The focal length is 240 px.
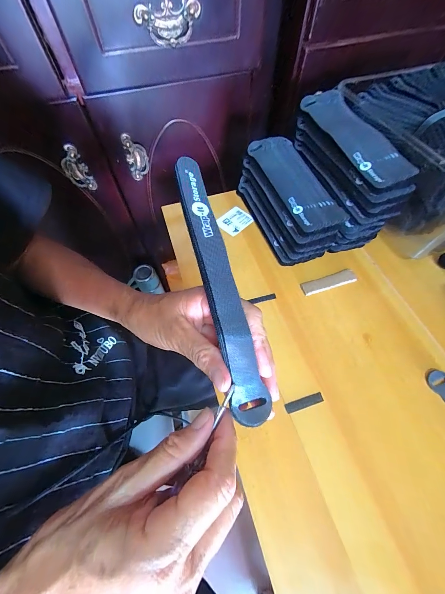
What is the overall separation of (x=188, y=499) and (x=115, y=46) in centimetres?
52.4

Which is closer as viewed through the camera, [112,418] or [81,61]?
[112,418]

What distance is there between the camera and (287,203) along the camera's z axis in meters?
0.356

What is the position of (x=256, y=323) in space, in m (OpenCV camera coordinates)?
(0.024, 0.019, 0.176)

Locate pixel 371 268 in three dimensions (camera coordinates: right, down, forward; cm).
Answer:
(24.3, -4.7, 39.9)

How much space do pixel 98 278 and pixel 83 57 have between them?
1.125ft

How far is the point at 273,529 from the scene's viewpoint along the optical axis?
239 millimetres

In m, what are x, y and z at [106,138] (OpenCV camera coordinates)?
(-0.212, -0.290, 0.445)

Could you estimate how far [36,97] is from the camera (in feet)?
1.215

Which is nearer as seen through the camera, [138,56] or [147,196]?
[138,56]

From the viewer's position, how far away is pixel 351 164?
0.336 m

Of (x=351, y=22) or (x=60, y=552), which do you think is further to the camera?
(x=351, y=22)

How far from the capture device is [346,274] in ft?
1.262

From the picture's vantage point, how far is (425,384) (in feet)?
0.992

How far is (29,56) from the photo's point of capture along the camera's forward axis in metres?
0.330

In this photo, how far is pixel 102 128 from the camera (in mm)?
432

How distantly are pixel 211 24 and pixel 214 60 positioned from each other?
48 millimetres

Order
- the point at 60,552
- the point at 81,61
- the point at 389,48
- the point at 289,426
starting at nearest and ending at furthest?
the point at 60,552 → the point at 289,426 → the point at 81,61 → the point at 389,48

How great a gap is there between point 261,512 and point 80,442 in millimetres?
199

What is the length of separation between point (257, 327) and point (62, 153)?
496 millimetres

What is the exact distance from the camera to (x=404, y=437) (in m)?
0.281

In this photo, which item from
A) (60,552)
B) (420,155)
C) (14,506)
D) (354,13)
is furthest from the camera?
(354,13)

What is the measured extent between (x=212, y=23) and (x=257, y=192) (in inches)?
9.53
